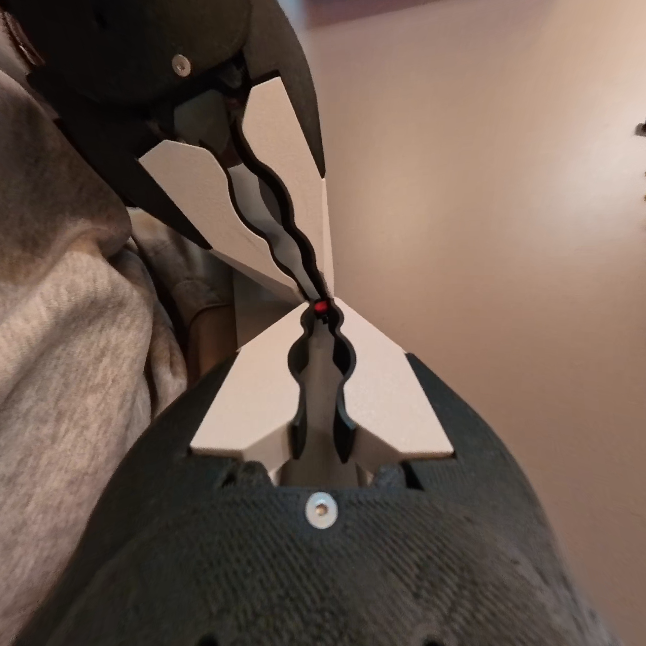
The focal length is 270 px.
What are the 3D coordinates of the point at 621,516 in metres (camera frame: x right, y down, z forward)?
(0.132, 0.086, 0.120)

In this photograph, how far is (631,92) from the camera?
7.56 inches

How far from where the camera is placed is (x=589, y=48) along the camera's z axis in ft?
0.687

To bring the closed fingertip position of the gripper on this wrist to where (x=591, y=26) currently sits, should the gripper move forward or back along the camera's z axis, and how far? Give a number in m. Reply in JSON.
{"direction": "forward", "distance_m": 0.064}

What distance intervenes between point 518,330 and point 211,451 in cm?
16.2

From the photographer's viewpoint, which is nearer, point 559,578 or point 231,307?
point 559,578

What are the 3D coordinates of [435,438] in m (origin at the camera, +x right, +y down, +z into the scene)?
(0.028, 0.028, 0.067)

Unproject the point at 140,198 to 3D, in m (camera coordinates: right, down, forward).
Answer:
(-0.072, -0.049, 0.107)

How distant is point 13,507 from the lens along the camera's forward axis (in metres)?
0.102

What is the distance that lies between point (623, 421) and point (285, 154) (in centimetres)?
20.2

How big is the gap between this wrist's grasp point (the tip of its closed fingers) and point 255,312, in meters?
0.046

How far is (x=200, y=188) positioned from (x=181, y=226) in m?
0.018

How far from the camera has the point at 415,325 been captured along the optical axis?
0.513 feet

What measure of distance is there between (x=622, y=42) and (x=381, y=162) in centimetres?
21.1

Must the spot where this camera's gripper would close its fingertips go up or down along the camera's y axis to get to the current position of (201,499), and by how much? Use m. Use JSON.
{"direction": "down", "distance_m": 0.048}

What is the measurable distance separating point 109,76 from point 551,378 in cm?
22.4

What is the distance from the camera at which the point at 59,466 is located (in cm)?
10.9

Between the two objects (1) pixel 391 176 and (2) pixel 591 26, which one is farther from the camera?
(2) pixel 591 26

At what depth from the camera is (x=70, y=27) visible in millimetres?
83

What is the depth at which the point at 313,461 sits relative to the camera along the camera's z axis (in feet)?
0.457

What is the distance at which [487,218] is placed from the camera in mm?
173

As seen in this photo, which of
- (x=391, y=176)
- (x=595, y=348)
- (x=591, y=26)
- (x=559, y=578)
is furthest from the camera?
(x=591, y=26)

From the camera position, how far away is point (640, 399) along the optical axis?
133mm

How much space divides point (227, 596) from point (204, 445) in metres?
0.030

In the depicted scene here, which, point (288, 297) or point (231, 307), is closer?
point (288, 297)

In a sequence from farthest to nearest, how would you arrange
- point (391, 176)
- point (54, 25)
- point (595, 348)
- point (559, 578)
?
point (391, 176)
point (595, 348)
point (54, 25)
point (559, 578)

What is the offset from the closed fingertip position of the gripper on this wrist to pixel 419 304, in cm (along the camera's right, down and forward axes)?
(5.7, 0.4, 0.8)
